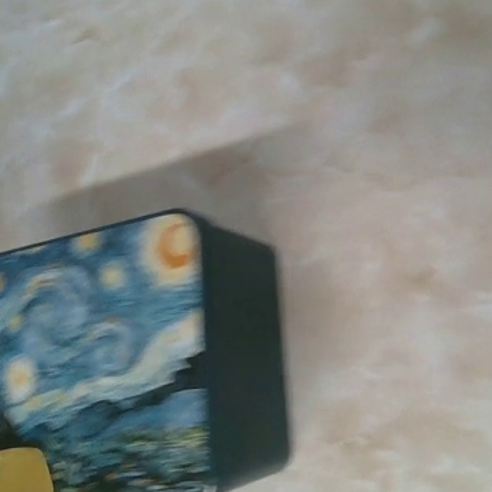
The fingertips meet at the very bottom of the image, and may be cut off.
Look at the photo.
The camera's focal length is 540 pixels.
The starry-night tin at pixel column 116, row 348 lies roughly eighteen centimetres from the fingertips.
